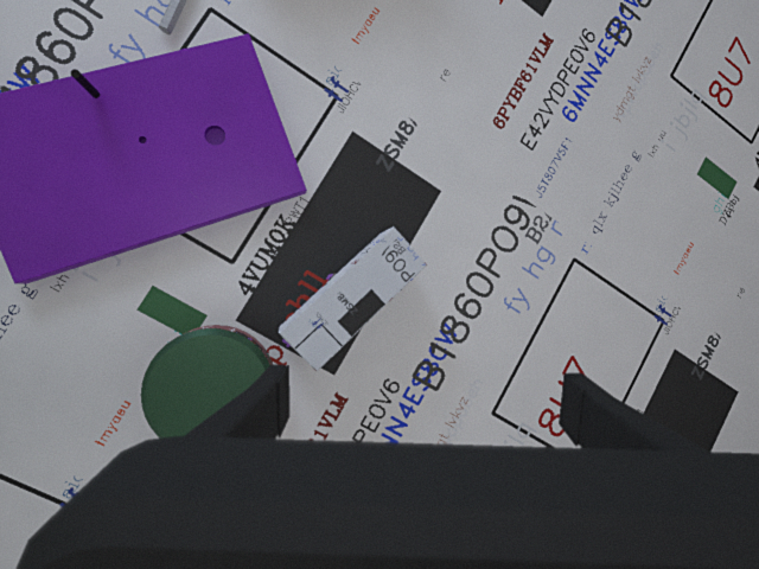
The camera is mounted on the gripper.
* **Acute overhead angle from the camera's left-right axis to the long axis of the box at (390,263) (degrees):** 43
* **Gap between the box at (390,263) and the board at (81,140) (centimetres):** 6.1
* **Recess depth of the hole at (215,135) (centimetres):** 0.6
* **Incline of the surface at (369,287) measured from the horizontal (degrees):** 0
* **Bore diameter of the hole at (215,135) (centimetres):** 1.4
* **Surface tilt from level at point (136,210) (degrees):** 0
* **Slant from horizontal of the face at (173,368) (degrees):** 0
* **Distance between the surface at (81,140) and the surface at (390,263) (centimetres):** 22.3
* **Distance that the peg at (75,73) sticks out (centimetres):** 3.0
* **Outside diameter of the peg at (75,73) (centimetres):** 0.5
